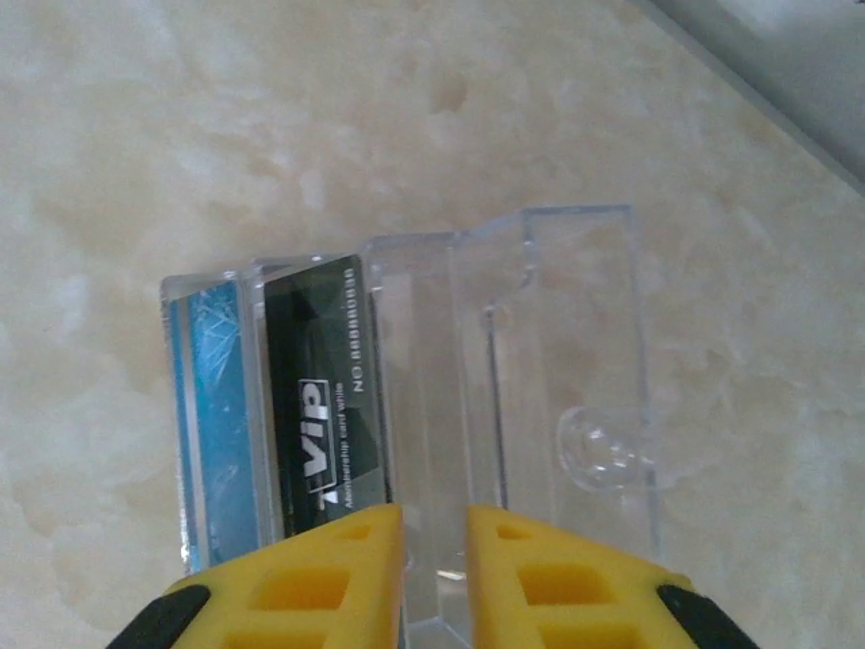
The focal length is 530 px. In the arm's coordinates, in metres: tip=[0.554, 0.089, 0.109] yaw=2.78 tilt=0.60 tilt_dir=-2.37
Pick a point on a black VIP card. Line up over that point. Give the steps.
Black VIP card: at (326, 407)
Where the gripper would land: (357, 454)
Error right in the image ≈ -0.016 m
Error up in the image ≈ 0.021 m
Image right, in the arm's axes = (cos(yaw), sin(yaw)) = (cos(2.78), sin(2.78)) = (-0.935, 0.354)
Image up, in the arm's axes = (-sin(yaw), cos(yaw)) = (-0.354, -0.935)
Move = error right × image right + error up × image up = -0.016 × (-0.935, 0.354) + 0.021 × (-0.354, -0.935) = (0.008, -0.025) m
Goal = tip + move = (0.554, 0.089) + (0.008, -0.025) = (0.562, 0.064) m
Length of the move = √(0.008² + (-0.025)²) = 0.026 m
Lined up before moving (within 0.02 m)? 0.026 ≥ 0.02, so no
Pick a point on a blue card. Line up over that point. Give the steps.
Blue card: at (218, 421)
Where the gripper would land: (357, 454)
Error right in the image ≈ -0.042 m
Error up in the image ≈ 0.016 m
Image right, in the arm's axes = (cos(yaw), sin(yaw)) = (cos(2.78), sin(2.78)) = (-0.935, 0.354)
Image up, in the arm's axes = (-sin(yaw), cos(yaw)) = (-0.354, -0.935)
Move = error right × image right + error up × image up = -0.042 × (-0.935, 0.354) + 0.016 × (-0.354, -0.935) = (0.034, -0.030) m
Goal = tip + move = (0.554, 0.089) + (0.034, -0.030) = (0.588, 0.059) m
Length of the move = √(0.034² + (-0.030)²) = 0.045 m
Lined up before moving (within 0.02 m)? 0.045 ≥ 0.02, so no
